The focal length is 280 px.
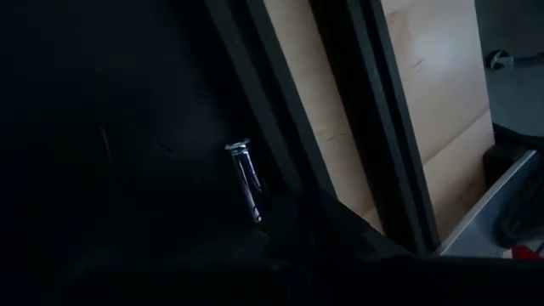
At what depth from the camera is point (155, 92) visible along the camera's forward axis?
100mm

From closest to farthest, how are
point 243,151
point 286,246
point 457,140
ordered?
1. point 286,246
2. point 243,151
3. point 457,140

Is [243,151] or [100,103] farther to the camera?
[243,151]

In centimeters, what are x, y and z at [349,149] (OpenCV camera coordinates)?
(3.8, -0.3, 14.1)

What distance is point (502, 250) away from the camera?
0.194 metres

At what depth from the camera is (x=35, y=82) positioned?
8.4cm

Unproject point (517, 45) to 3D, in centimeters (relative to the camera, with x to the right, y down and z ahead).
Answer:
(158.3, -70.9, 179.1)

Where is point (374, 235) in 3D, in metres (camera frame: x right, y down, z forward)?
(0.025, 0.020, 0.069)

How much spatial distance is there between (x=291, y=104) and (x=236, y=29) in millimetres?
34

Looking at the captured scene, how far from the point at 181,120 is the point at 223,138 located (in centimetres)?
1.8

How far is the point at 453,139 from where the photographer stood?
185mm

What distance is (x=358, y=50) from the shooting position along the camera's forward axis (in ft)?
0.414

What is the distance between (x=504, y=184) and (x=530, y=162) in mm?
37

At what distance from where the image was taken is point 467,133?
19.5cm

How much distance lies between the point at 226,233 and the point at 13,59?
0.091 metres

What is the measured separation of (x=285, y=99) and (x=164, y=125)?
4.7 centimetres

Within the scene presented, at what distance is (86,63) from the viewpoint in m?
0.090

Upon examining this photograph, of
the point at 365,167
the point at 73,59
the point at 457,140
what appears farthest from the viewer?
the point at 457,140

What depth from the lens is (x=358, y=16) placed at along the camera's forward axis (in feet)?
0.408

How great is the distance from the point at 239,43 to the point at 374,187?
0.101 meters

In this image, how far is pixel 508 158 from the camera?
206mm

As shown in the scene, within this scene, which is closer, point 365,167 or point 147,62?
point 147,62

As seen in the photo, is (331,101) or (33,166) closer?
(33,166)
